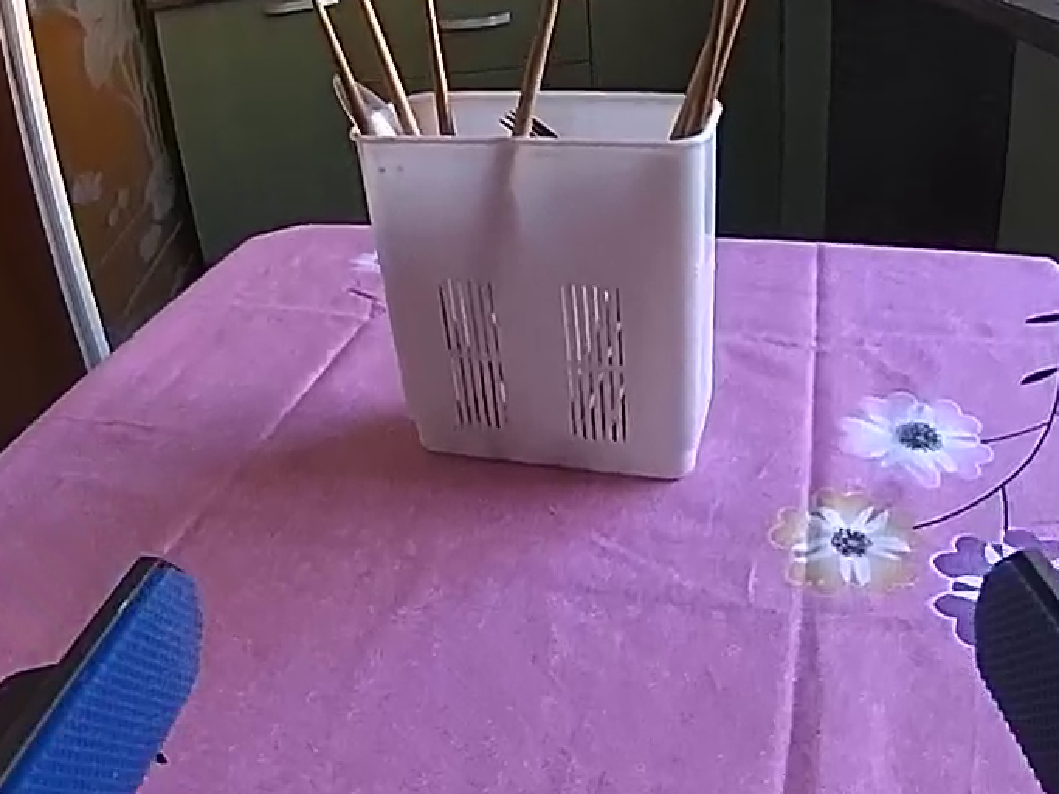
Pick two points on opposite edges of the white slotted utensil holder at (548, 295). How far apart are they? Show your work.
Real size ≈ 13.8 cm
Opposite edges: (383, 278), (712, 286)
Size in the image = √((712 - 383)² + (286 - 278)²) = 329 px
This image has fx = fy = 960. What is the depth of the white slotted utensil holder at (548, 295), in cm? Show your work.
Distance from the camera = focal length × real size / size in the image = 960 × 13.8 / 329 = 40.3 cm
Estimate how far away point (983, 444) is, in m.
0.422
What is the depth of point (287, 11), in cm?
176.1
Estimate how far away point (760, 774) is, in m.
0.278
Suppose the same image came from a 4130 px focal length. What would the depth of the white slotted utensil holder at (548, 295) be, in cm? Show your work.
Distance from the camera = focal length × real size / size in the image = 4130 × 13.8 / 329 = 173.2 cm
